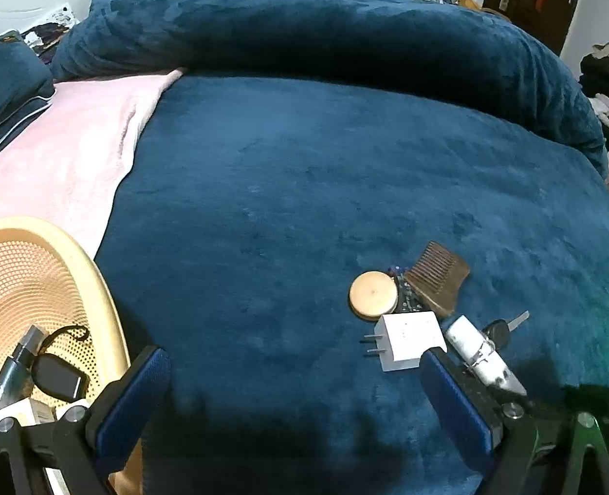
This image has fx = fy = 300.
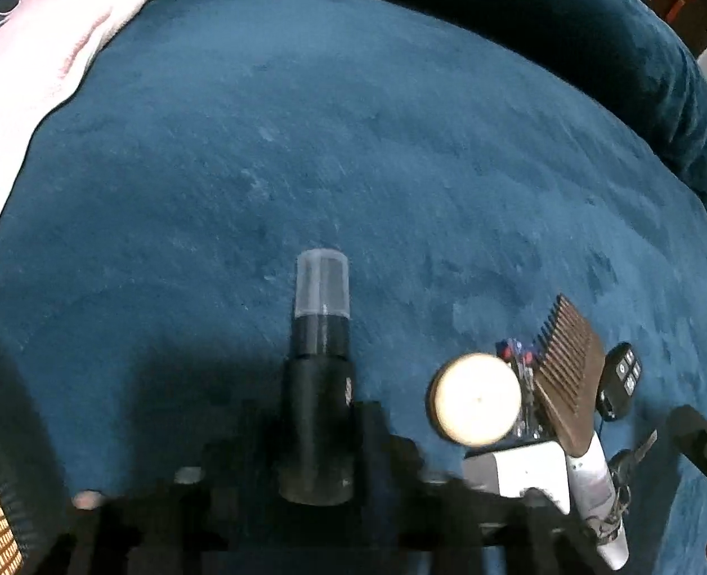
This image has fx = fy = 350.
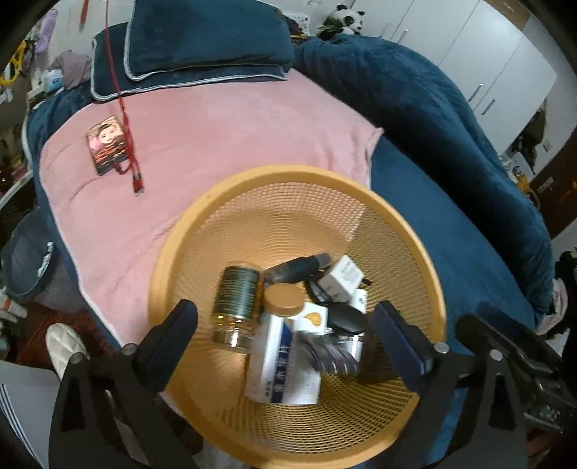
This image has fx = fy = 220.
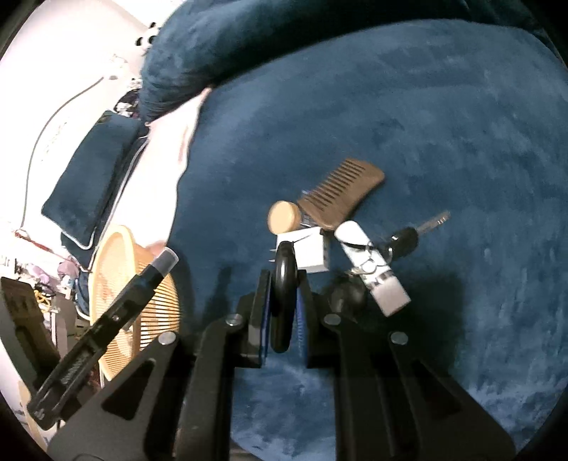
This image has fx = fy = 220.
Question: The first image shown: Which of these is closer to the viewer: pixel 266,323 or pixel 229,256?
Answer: In the depth comparison of pixel 266,323 and pixel 229,256, the closer one is pixel 266,323.

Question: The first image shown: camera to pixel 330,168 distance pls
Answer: The range from the camera to pixel 330,168 is 13.7in.

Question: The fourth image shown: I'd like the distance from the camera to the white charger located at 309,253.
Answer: Seen from the camera, the white charger located at 309,253 lies at a depth of 7.8in.

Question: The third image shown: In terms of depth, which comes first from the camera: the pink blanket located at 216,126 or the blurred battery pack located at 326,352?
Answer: In the depth comparison of the pink blanket located at 216,126 and the blurred battery pack located at 326,352, the closer one is the blurred battery pack.

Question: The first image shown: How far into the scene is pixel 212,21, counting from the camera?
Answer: From the lens, pixel 212,21 is about 17.1in away.

